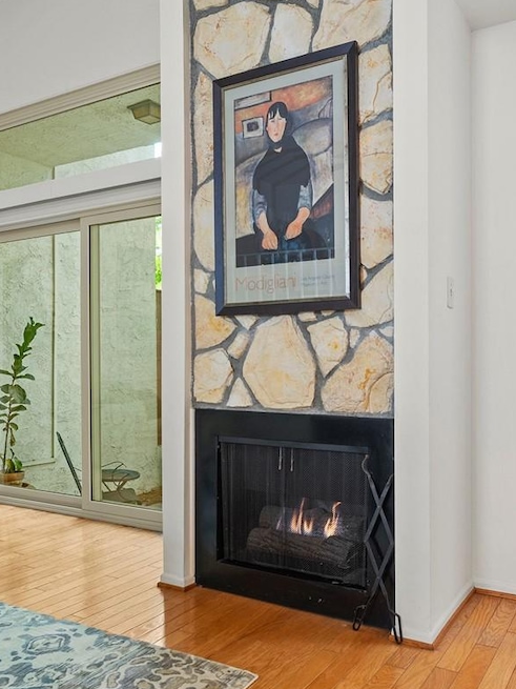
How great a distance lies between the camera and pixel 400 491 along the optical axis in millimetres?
2421

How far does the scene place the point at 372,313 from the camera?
255 cm

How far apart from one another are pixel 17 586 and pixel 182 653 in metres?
1.08

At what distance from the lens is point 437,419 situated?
245cm

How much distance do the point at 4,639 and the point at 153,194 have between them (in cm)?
236

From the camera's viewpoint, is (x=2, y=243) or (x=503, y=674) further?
(x=2, y=243)

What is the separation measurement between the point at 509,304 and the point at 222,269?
120cm

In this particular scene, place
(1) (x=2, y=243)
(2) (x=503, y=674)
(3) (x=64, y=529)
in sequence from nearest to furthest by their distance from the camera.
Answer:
(2) (x=503, y=674) < (3) (x=64, y=529) < (1) (x=2, y=243)

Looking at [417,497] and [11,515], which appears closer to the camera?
[417,497]

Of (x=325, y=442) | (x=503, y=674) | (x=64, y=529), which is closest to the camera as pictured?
(x=503, y=674)

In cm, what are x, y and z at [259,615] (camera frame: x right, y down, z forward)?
(0, 104, 265)

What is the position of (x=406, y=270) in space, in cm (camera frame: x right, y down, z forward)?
(53, -26, 241)

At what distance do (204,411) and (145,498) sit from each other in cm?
125

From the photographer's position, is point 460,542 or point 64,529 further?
point 64,529

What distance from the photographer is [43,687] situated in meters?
2.09

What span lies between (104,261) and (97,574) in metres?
1.87

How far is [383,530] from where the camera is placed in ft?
8.18

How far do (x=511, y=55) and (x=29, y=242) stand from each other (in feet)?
10.6

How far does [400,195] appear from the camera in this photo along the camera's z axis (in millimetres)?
2419

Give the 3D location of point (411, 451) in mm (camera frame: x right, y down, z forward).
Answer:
(539, 376, 2399)

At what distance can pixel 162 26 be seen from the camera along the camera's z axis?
9.98 feet

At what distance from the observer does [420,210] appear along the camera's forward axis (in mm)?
2367

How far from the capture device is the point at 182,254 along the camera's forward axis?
2979mm
